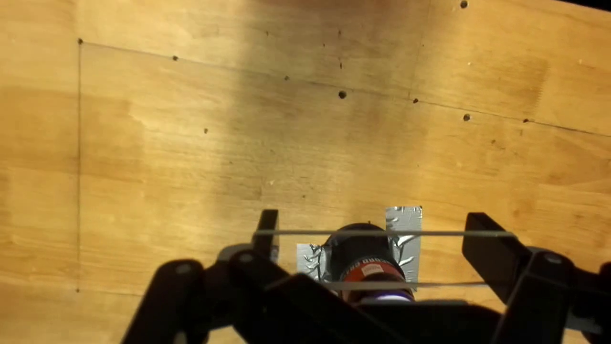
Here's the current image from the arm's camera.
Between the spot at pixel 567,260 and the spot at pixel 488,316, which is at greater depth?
The spot at pixel 567,260.
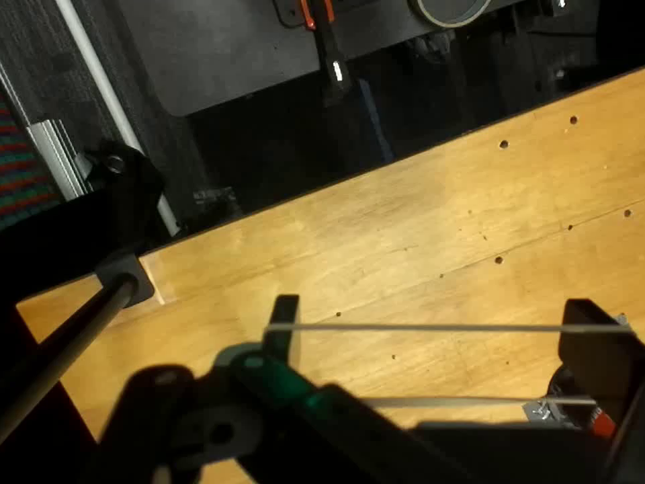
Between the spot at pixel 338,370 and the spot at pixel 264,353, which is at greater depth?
The spot at pixel 338,370.
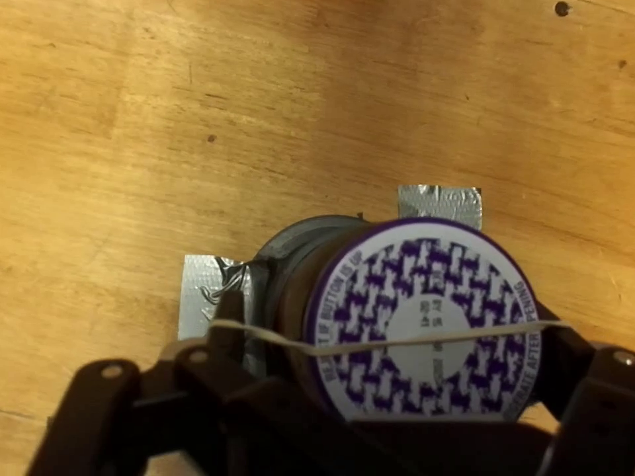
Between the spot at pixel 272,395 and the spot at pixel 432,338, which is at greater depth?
The spot at pixel 432,338.
